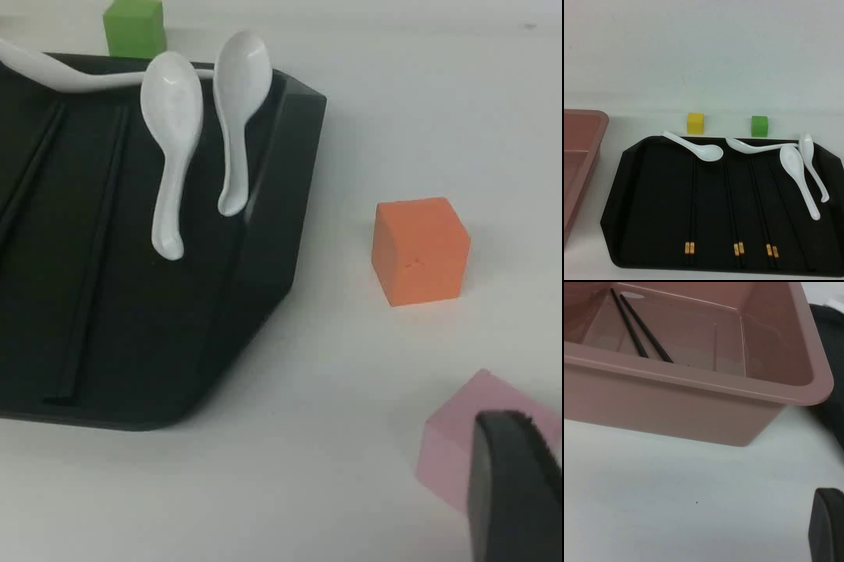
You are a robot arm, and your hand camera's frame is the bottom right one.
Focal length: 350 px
range the bin seen at (651, 399) to point (715, 310)	10.9 inches.
point (650, 364) to point (751, 545) dist	5.5 inches.
distance camera to the bin seen at (651, 399)	9.4 inches.
direct distance point (591, 528)–point (659, 387)	3.9 inches.
